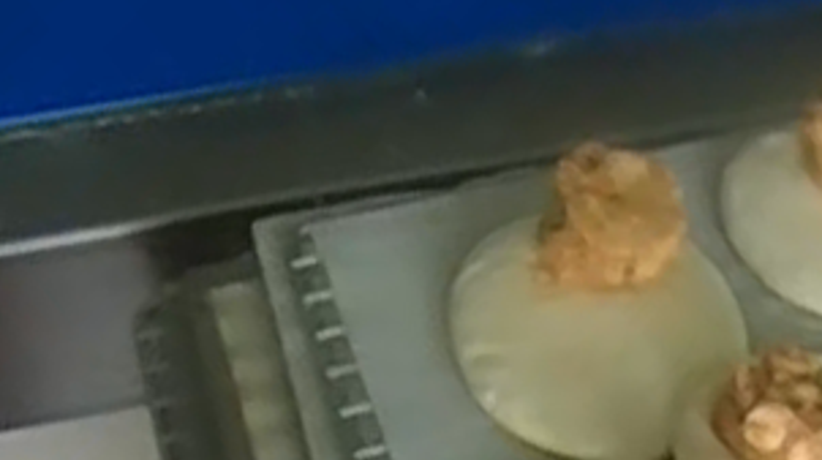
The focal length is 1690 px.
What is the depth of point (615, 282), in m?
0.464
